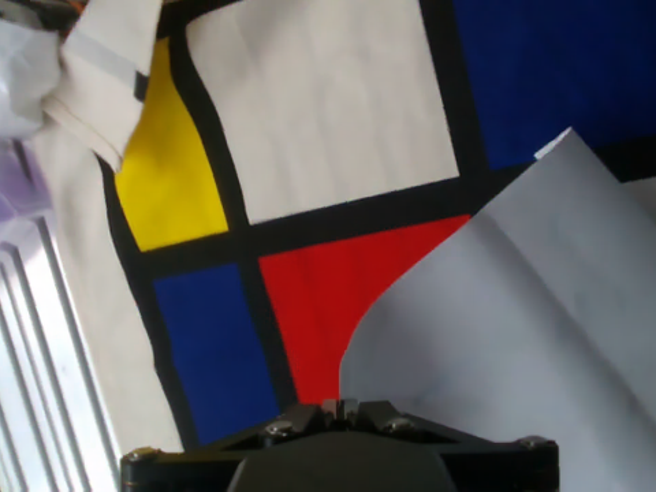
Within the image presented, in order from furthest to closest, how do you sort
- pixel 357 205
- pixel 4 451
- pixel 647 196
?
pixel 4 451 → pixel 357 205 → pixel 647 196

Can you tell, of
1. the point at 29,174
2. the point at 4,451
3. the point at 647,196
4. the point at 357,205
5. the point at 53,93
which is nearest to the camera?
the point at 647,196

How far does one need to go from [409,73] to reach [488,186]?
0.09 m

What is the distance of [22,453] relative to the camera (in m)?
0.61

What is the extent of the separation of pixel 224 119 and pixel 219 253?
0.341 feet

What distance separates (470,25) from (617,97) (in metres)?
0.10

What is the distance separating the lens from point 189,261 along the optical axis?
500mm

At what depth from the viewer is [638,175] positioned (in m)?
0.38

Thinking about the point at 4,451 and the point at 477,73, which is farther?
the point at 4,451

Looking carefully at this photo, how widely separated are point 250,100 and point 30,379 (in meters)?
0.34

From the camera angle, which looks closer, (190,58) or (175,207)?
(190,58)

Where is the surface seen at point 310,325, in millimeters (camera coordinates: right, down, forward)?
(-13, 62, 476)

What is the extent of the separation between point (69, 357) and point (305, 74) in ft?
1.10

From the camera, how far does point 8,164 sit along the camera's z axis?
526 mm

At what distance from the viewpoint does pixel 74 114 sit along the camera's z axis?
482 mm

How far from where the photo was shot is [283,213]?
0.46 meters

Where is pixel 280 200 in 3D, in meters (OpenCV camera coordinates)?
(-0.035, -0.034, 0.462)

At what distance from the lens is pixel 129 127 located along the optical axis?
44.8 cm

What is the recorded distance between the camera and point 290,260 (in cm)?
47.0

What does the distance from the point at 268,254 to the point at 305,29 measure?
16.7 centimetres

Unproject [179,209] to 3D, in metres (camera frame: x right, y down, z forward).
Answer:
(-0.117, -0.029, 0.492)

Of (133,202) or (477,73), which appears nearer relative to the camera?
(477,73)

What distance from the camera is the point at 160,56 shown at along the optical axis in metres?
0.47
